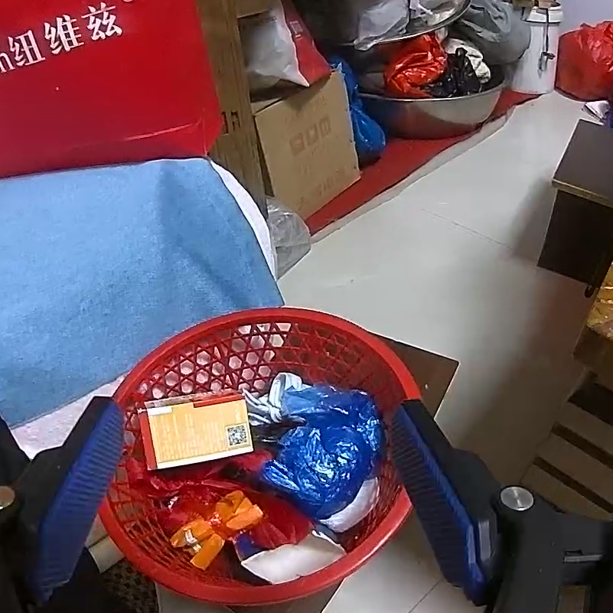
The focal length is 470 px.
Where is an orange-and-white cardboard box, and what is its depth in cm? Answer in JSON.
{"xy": [199, 432], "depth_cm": 33.0}
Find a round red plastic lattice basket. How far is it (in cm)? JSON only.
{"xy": [256, 454], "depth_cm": 33.9}
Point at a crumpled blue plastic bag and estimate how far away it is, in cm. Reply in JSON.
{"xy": [321, 450], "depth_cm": 30.6}
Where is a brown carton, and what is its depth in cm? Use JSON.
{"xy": [306, 144], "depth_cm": 100.2}
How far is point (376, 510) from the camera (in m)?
0.320
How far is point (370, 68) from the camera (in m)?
1.186
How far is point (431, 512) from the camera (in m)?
0.082
